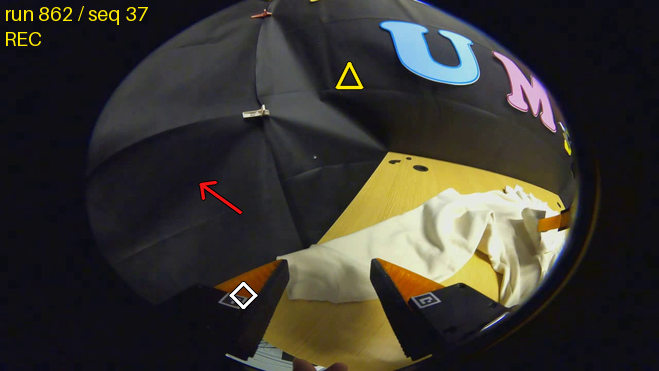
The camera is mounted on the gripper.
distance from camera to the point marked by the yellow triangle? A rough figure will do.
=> 453 mm
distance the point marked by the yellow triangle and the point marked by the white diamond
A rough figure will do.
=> 670 mm
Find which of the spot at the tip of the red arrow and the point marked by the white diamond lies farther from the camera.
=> the spot at the tip of the red arrow
